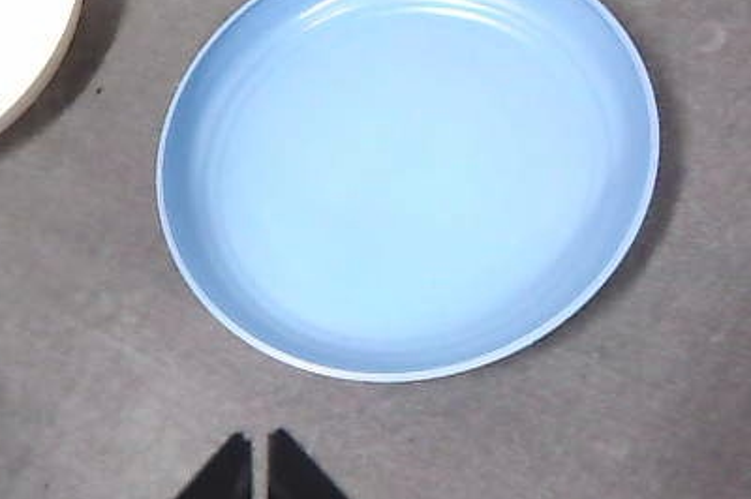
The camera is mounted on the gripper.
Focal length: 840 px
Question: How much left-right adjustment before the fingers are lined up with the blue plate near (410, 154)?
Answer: 2.6 in to the right

